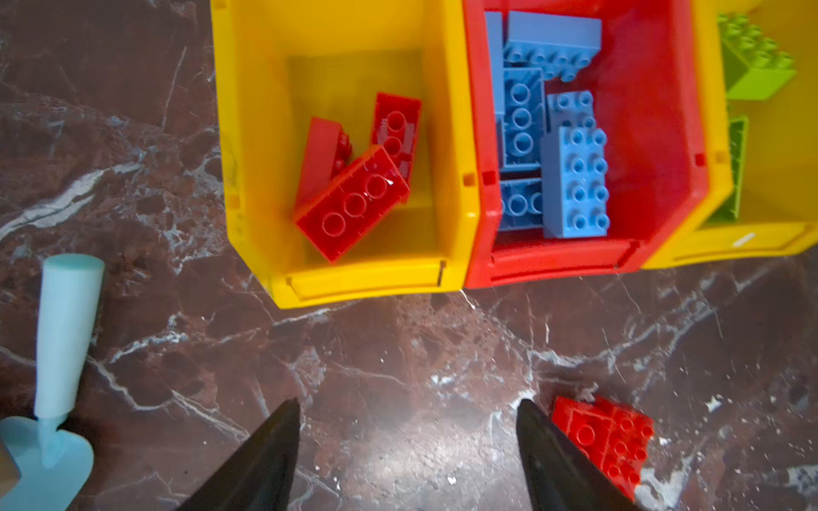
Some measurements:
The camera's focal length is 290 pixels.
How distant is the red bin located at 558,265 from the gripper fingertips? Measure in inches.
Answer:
5.6 inches
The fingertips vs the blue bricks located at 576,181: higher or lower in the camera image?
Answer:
lower
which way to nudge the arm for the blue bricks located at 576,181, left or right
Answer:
right
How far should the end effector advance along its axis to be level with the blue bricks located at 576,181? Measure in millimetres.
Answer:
115 millimetres
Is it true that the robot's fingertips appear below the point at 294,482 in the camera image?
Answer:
no
